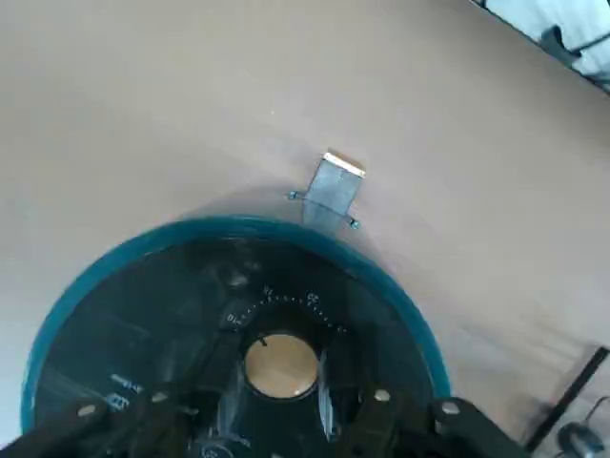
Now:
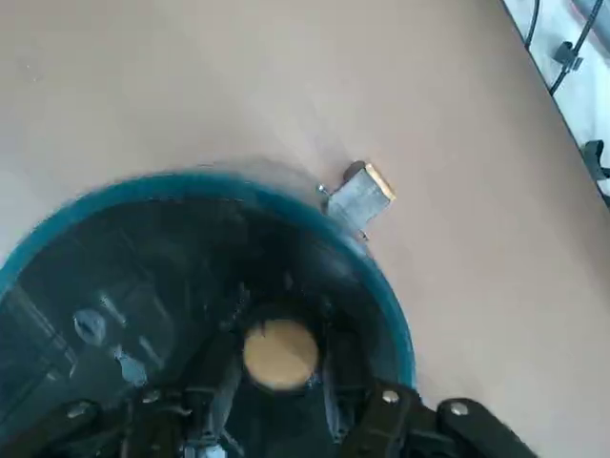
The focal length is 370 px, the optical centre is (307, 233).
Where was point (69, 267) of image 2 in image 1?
[75, 359]
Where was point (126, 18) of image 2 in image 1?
[76, 123]
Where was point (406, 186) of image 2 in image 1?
[385, 156]
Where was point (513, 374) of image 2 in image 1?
[576, 290]
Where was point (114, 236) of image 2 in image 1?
[101, 315]
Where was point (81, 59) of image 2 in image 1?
[55, 175]
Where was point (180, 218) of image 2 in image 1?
[148, 276]
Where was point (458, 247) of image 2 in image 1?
[462, 190]
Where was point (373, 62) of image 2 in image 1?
[303, 58]
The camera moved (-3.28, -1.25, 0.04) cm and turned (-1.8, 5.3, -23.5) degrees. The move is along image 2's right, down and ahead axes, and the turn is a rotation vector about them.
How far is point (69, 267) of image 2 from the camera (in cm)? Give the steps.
Match in image 1: (75, 359)
Lens distortion: small
Without the rotation = (75, 359) rotated by (1.8, -5.3, 23.5) degrees = (-5, 239)
Disparity in x = -5 − 69 = -74 px
Pixels from centre = -5 − 307 = -312 px
Depth = (focal length × move right − pixels from centre × move ahead) ÷ disparity = (370 × (-3.28) − (-312) × 0.04) ÷ (-74) = (-1213.6 − (-12.48)) ÷ (-74) = -1201.12 ÷ (-74) = 16.2 cm
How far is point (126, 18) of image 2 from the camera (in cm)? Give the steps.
Match in image 1: (76, 123)
Lens distortion: small
Without the rotation = (76, 123) rotated by (1.8, -5.3, 23.5) degrees = (95, 7)
Disparity in x = 95 − 126 = -31 px
Pixels from centre = 95 − 307 = -212 px
Depth = (focal length × move right − pixels from centre × move ahead) ÷ disparity = (370 × (-3.28) − (-212) × 0.04) ÷ (-31) = (-1213.6 − (-8.48)) ÷ (-31) = -1205.12 ÷ (-31) = 38.9 cm
